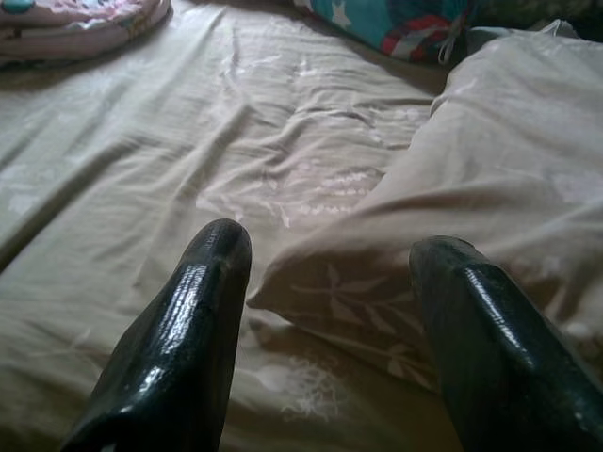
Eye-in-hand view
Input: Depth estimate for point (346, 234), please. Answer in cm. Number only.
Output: 29.5
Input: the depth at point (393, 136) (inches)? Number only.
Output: 22.6
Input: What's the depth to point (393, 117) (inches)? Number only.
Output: 24.0
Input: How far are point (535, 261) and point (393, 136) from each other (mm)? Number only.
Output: 359
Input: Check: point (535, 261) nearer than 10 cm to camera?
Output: No
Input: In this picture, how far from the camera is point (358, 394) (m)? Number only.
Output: 0.298
